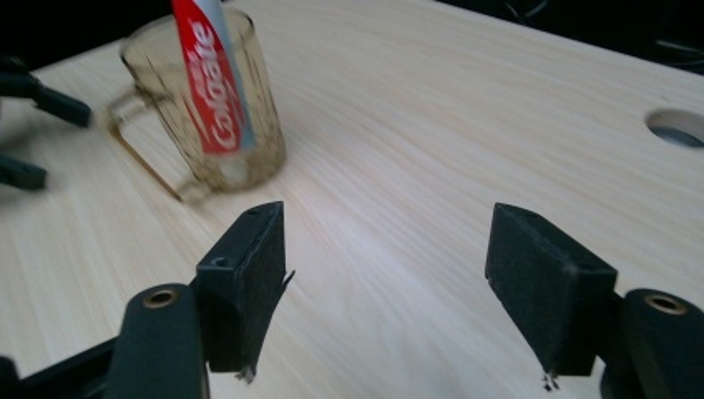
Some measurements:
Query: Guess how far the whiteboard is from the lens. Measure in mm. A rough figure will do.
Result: The camera can't see the whiteboard from here.
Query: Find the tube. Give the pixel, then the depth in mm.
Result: x=211, y=75, 202 millimeters
